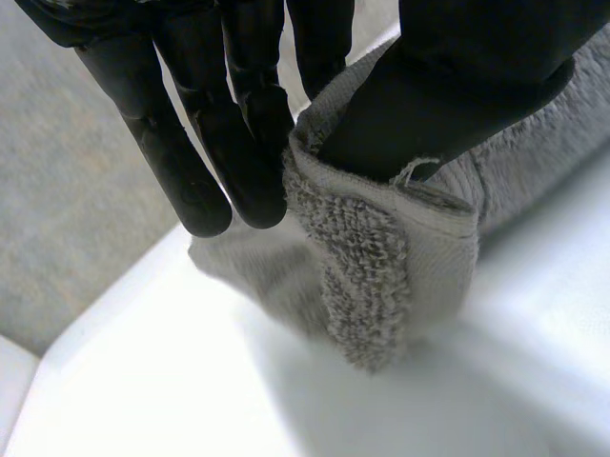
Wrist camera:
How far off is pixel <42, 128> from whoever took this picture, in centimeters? That's 50.2 centimeters.
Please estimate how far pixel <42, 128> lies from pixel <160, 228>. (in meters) That's roughly 0.207 meters.
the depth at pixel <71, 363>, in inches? Its depth is about 16.9 inches.
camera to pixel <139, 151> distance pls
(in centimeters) Maybe 56.0 centimeters.
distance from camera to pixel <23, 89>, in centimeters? It's 48.5 centimeters away.
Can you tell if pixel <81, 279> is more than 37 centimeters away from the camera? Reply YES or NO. YES
